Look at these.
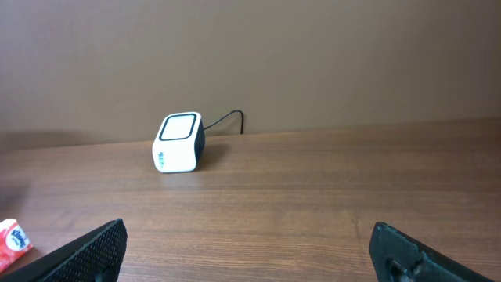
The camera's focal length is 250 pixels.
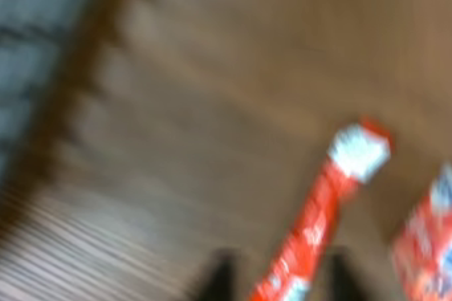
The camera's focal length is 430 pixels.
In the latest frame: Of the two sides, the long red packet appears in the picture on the right.
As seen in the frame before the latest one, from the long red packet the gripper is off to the right.
